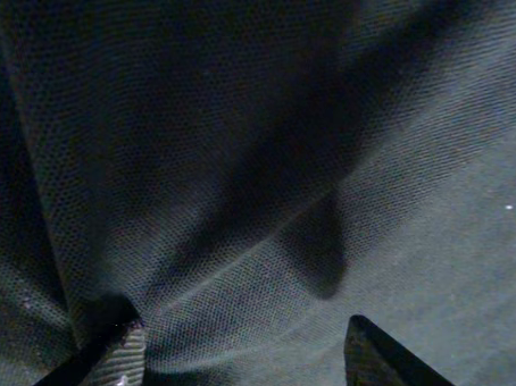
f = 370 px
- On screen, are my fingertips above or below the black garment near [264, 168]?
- Below.
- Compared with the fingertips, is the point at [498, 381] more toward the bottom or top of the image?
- Bottom.
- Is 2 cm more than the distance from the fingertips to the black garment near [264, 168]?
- No.
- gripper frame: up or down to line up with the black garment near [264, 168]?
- Up.
